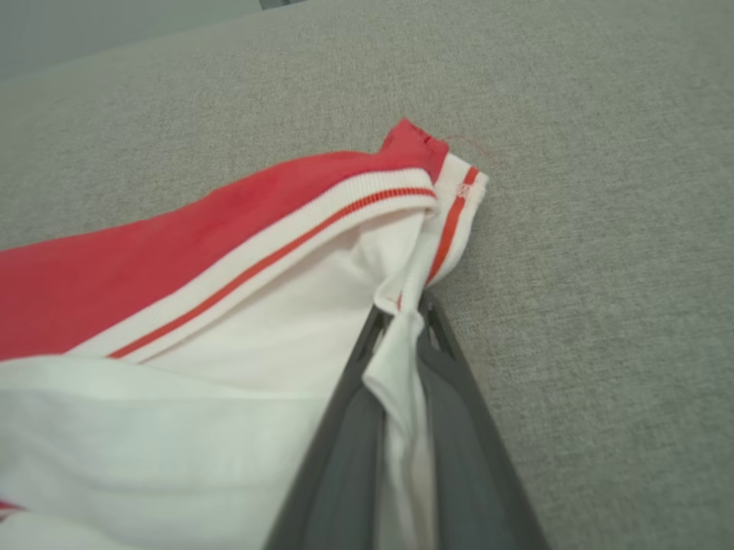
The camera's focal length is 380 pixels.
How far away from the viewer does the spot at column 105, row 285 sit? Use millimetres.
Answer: About 146 millimetres from the camera.
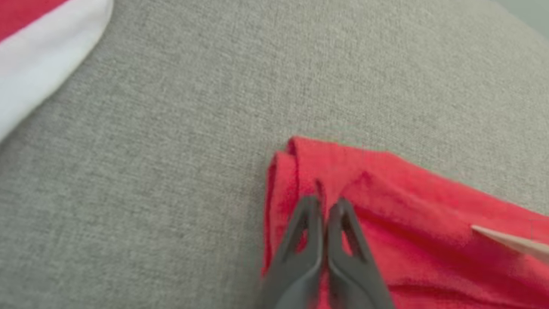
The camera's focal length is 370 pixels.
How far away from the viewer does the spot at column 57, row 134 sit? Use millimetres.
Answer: About 115 millimetres from the camera.
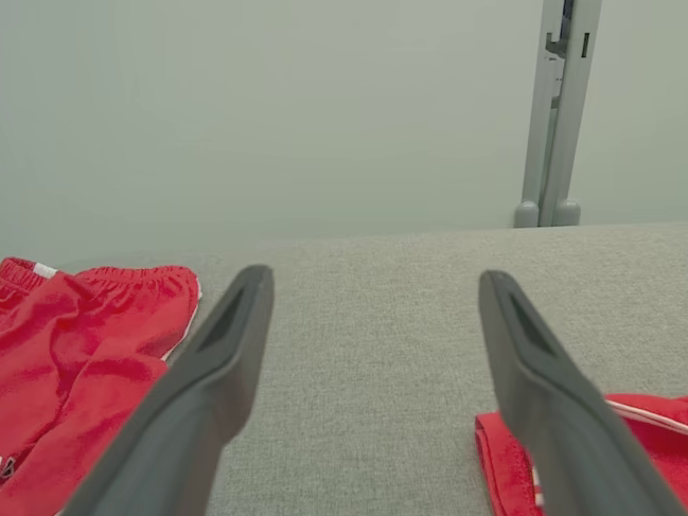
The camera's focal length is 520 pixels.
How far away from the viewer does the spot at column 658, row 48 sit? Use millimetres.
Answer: About 733 millimetres from the camera.
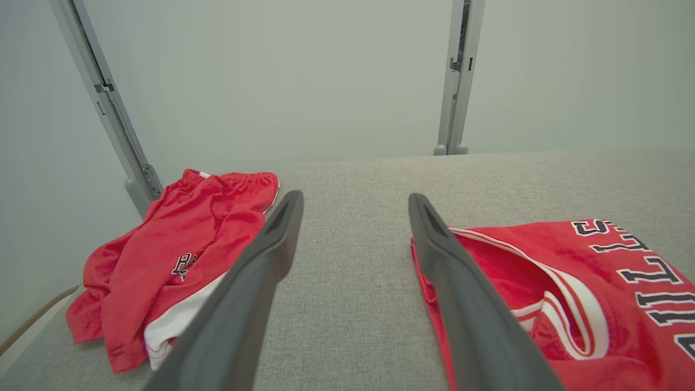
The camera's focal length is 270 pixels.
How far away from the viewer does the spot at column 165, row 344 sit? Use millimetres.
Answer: About 195 millimetres from the camera.
